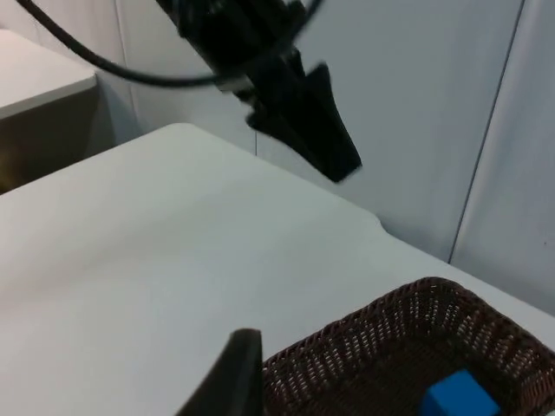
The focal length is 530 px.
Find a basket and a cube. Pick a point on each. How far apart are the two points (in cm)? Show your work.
Basket: at (347, 347), depth ≈ 57.9 cm
Cube: at (459, 399), depth ≈ 50.2 cm
Gap across the image ≈ 9.9 cm
Depth gap = 57.9 - 50.2 = 7.7 cm
Total distance = √(gap across the image² + depth gap²) = √(9.9² + 7.7²) = 12.5 cm
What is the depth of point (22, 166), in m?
1.45
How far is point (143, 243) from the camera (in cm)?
78.4
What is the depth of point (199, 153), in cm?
99.6
